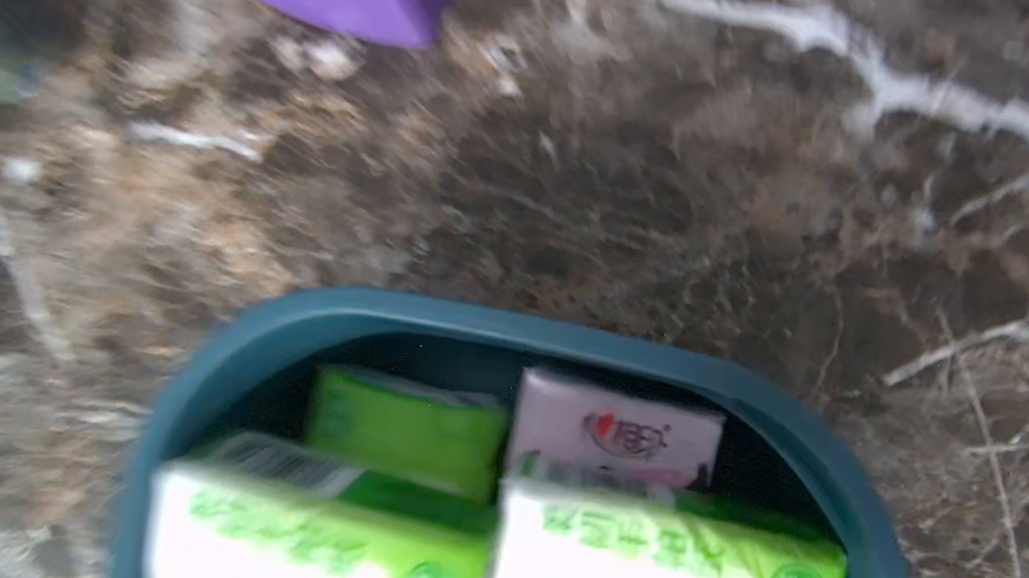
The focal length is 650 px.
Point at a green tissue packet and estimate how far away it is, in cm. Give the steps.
Location: (422, 433)
Edge pixels: (310, 410), (499, 452)
Apparent span = sqrt((499 - 310)^2 + (452 - 410)^2) = 194 px
True span: about 5.0 cm
Depth = focal length * true span / apparent span = 650 * 5.0 / 194 = 16.8 cm
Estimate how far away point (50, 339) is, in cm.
21.1
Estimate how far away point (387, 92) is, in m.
0.205
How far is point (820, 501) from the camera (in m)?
0.142
